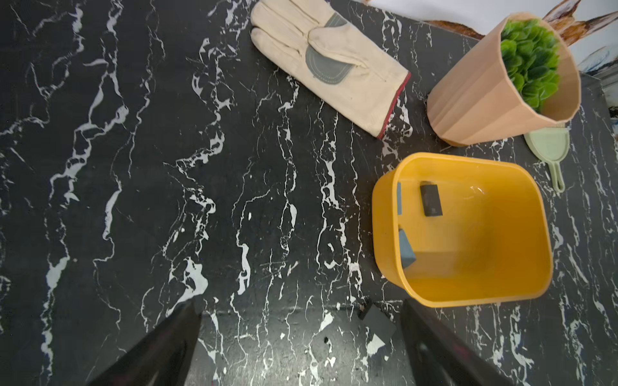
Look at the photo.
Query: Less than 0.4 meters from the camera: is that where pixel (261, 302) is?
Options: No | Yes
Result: Yes
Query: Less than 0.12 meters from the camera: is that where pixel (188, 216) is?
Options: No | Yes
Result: No
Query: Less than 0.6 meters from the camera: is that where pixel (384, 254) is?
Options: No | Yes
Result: Yes
